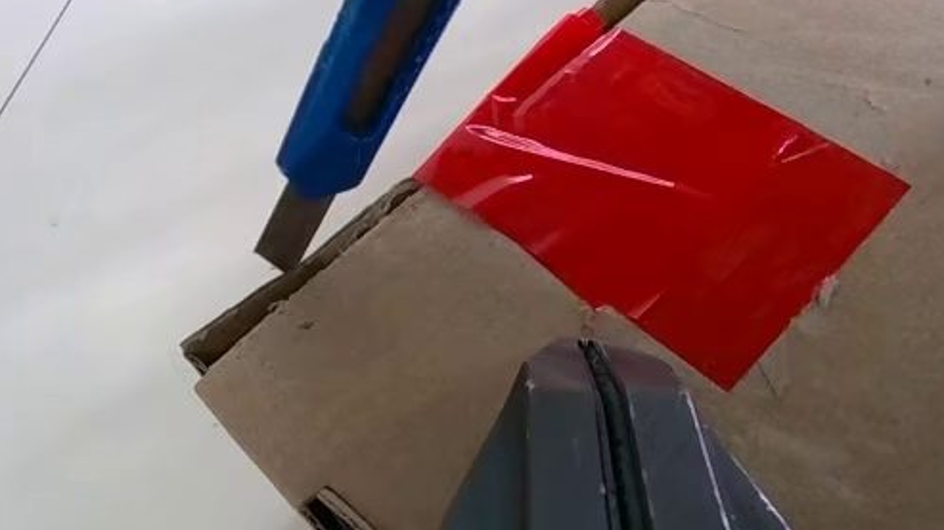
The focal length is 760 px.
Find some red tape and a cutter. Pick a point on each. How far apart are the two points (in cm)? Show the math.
Red tape: at (669, 199), depth ≈ 11.9 cm
Cutter: at (380, 31), depth ≈ 10.6 cm
Difference in the image plane ≈ 4.8 cm
Depth difference = 11.9 − 10.6 = 1.3 cm
Total distance = √(difference in the image plane² + depth difference²) = √(4.8² + 1.3²) = 5.0 cm
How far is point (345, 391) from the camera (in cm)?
10.7
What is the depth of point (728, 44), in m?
0.133
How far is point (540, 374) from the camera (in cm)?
8.3
